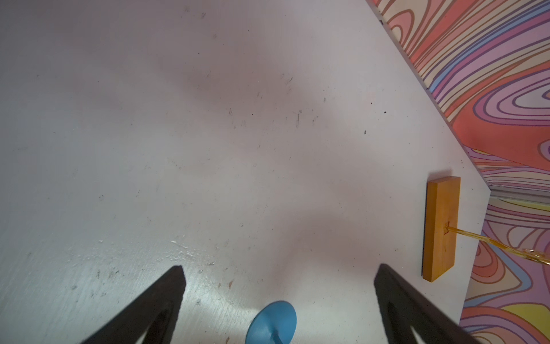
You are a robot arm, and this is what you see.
distance camera to the point at (249,185):
21.9 centimeters
the point at (66,76) depth from viewpoint:
14.2 centimeters
the point at (201,99) observed depth:
18.8 centimeters
the point at (90,32) camera distance:
14.6 centimeters
